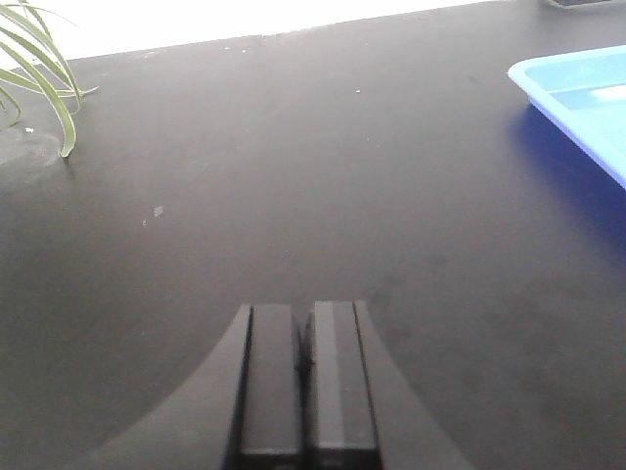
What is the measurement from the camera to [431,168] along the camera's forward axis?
393 millimetres

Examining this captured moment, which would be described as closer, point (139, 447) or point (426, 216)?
point (139, 447)

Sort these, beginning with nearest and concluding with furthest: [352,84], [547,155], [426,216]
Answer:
[426,216], [547,155], [352,84]

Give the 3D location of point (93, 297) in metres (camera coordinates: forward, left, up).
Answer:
(0.324, 0.140, -0.055)

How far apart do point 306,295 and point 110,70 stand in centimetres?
57.2

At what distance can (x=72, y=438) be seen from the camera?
0.242 metres

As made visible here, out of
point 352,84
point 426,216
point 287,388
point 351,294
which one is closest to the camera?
point 287,388

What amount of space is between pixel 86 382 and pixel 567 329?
26.1cm

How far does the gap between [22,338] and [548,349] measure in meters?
0.304

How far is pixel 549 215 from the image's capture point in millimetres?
328

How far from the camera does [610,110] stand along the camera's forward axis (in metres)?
0.436

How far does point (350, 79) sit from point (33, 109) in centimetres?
41.1

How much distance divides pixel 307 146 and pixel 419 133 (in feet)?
0.340

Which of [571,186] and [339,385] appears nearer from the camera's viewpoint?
[339,385]

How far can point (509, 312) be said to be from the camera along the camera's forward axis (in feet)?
0.878

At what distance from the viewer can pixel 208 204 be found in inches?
15.62

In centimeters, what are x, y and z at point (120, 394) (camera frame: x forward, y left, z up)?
(25.9, 9.7, -9.6)

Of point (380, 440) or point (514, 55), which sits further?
point (514, 55)

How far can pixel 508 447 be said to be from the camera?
0.210 meters

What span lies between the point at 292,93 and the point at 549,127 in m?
0.274

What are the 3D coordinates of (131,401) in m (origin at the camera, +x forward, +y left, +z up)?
(0.255, 0.090, -0.099)

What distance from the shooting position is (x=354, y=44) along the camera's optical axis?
67.0cm

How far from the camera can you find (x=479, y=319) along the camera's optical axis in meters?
0.266
